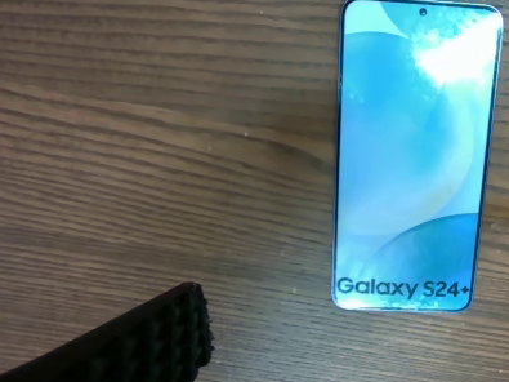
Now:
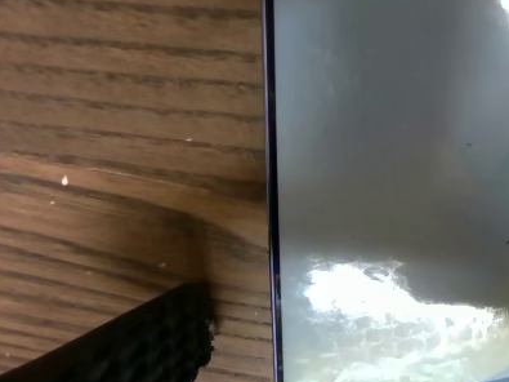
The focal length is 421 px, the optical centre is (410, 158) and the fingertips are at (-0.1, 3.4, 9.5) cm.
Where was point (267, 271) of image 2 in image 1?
[330, 175]
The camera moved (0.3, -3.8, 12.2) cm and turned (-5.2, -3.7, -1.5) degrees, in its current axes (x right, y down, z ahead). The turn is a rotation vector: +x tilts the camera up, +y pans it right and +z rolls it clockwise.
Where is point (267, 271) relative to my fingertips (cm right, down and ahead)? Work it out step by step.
Same point in image 1: (330, 175)
Lens distortion: small
With the camera's turn undone = (330, 175) rotated by (5.2, 3.7, 1.5) degrees = (358, 135)
Parallax in y = 135 - 271 = -136 px
Pixels from centre = 135 - 158 = -23 px
Depth = (focal length × move down - pixels from centre × move ahead) / parallax = (421 × (-3.8) - (-23) × 12.2) / (-136) = (-1599.8 - (-280.6)) / (-136) = -1319.2 / (-136) = 9.7 cm
Right of the camera = (x - centre x) × depth / focal length = (267 - 410) × 9.7 / 421 = -3.3 cm
Down from the camera = (y - centre y) × depth / focal length = (271 - 158) × 9.7 / 421 = 2.6 cm
From the fingertips = (right, down, depth) - fingertips = (-3.3, 2.6, 9.7) - (-0.1, 3.4, 9.5) = (-3.2, -0.8, 0.2) cm
Between the fingers? maybe
